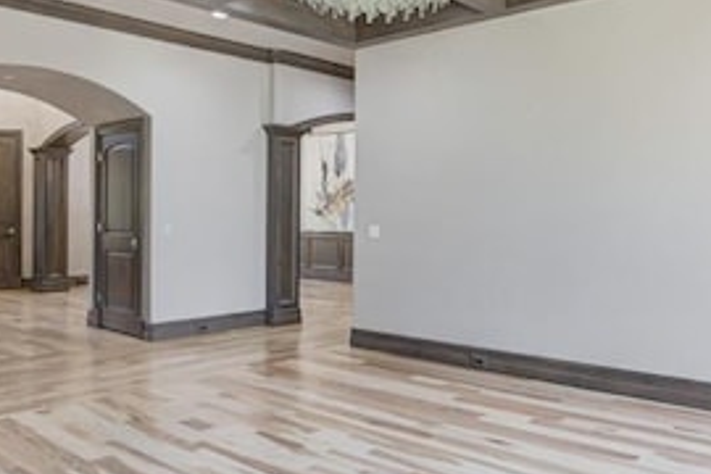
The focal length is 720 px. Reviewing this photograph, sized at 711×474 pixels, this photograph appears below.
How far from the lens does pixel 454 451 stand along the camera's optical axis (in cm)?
392

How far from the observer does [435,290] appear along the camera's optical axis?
632 cm

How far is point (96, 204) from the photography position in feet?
26.8

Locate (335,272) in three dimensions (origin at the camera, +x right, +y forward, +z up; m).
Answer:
(-0.35, 13.00, -0.63)

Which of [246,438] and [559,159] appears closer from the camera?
[246,438]

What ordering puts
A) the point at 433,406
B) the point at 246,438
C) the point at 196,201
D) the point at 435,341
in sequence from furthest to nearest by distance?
the point at 196,201
the point at 435,341
the point at 433,406
the point at 246,438

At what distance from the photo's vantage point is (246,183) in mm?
7874

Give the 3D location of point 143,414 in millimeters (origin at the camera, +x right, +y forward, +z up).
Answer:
(-1331, 4566, -1112)

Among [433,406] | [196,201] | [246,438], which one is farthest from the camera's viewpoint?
[196,201]

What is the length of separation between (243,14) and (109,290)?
3.54 metres

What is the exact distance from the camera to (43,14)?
6.18m

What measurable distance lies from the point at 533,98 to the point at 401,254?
6.03ft

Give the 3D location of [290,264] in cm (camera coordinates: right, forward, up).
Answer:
(-74, 828, -31)

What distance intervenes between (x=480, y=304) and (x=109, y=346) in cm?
355

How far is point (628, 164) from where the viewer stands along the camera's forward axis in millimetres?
5160

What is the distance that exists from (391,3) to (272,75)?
4.71 metres

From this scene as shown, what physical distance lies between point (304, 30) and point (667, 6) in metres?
3.07

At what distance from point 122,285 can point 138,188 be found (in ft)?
3.57

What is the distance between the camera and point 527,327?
5.69 metres

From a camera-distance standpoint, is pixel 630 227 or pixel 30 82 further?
pixel 30 82

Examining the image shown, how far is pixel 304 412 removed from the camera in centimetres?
466

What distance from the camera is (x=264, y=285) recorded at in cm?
809

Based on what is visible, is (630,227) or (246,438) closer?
(246,438)
